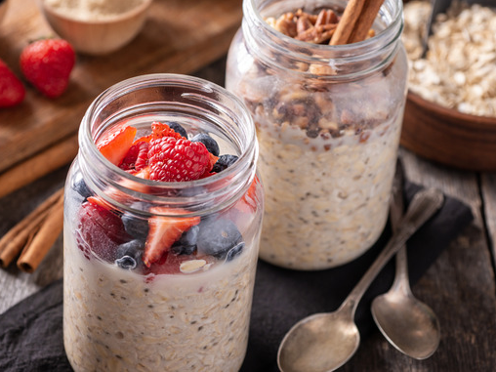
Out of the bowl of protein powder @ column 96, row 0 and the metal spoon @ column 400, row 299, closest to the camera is the metal spoon.
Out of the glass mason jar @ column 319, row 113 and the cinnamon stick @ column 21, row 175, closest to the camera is the glass mason jar.
